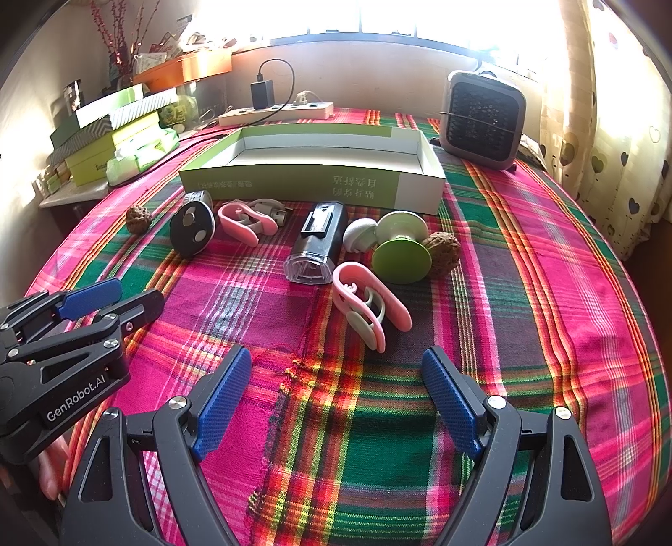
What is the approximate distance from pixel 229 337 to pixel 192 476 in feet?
0.305

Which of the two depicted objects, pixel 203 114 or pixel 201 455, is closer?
pixel 201 455

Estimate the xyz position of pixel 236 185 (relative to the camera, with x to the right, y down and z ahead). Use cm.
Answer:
(-8.7, -8.6, 20.8)

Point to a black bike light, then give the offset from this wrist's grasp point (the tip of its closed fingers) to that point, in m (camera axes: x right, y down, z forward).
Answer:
(317, 246), offset (-0.010, -0.057, 0.017)

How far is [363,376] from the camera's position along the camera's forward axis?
11.6 centimetres

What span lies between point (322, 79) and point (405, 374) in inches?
28.38

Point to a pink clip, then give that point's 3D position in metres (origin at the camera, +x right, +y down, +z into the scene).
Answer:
[241, 221], at (-0.069, -0.045, 0.180)

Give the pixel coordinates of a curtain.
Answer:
(608, 105)

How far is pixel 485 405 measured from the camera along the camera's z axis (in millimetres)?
67

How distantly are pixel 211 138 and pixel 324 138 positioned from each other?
0.788 ft

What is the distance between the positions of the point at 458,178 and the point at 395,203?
0.412 ft

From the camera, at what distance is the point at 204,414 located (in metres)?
0.066

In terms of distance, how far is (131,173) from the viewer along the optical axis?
0.989 feet

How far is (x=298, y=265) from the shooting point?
5.68 inches

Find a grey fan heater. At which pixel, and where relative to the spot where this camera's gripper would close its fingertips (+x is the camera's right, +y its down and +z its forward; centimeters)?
[482,117], offset (19.4, -25.2, 11.8)

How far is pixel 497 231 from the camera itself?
193 millimetres

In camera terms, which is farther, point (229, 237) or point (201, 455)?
point (229, 237)

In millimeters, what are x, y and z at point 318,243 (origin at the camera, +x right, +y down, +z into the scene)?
(-9, -22, 148)

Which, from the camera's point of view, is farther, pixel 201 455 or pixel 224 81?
pixel 224 81

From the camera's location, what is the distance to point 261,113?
0.450 meters

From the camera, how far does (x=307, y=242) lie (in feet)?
0.485
